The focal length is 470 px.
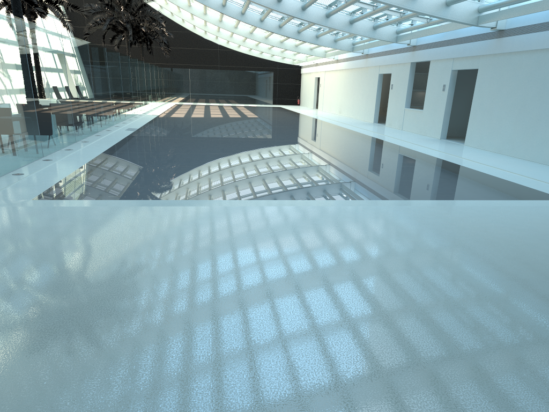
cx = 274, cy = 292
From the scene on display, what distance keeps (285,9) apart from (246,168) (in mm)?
10955

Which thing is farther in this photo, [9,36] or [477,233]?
[9,36]

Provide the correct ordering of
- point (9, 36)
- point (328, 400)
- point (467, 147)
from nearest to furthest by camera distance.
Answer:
1. point (328, 400)
2. point (9, 36)
3. point (467, 147)

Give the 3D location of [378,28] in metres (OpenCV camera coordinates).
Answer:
(3.93, -10.04, 17.73)

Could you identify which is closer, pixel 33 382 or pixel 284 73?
pixel 33 382

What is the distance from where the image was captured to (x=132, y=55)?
3900 cm

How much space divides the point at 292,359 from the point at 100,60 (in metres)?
16.6

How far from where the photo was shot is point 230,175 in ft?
30.2

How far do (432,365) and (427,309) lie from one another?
0.84m

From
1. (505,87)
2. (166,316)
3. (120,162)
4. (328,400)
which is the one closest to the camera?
(328,400)

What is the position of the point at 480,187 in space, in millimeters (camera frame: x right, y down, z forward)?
(3884, -1987, 8807)

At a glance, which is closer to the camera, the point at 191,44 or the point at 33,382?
the point at 33,382

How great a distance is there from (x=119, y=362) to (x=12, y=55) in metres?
8.56

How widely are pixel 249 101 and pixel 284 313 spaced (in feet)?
133

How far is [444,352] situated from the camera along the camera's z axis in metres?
3.12

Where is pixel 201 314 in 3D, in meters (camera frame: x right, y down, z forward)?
(-0.55, 0.16, 3.53)

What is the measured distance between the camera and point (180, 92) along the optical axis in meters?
39.4

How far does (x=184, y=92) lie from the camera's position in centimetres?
3944

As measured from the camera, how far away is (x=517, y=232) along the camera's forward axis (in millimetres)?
5886

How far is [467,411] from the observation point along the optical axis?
255 centimetres

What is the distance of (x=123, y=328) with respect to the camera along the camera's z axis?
130 inches

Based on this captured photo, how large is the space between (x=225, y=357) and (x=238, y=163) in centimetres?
833

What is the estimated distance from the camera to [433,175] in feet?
32.6
